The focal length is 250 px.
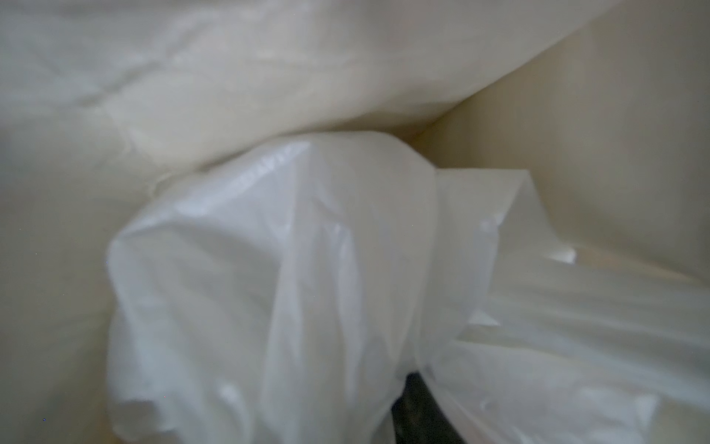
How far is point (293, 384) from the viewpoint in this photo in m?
0.066

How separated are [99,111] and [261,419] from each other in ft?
0.258

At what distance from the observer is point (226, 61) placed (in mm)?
56

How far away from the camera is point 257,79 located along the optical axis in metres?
0.062

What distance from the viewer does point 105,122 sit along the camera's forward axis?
6.2 cm

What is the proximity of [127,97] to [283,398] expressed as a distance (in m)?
0.078

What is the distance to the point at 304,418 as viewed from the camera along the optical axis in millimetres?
62

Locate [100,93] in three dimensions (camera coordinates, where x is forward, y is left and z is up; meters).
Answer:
(0.056, 0.056, 0.024)

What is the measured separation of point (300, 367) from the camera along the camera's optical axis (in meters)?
0.068

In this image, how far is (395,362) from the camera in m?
0.074

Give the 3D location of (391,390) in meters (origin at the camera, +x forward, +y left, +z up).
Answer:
(0.070, -0.012, -0.048)

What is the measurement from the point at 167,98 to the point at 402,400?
92mm

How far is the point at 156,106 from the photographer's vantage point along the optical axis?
2.41 inches

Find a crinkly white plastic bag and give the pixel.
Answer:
(269, 269)

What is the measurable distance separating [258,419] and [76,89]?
0.266 feet
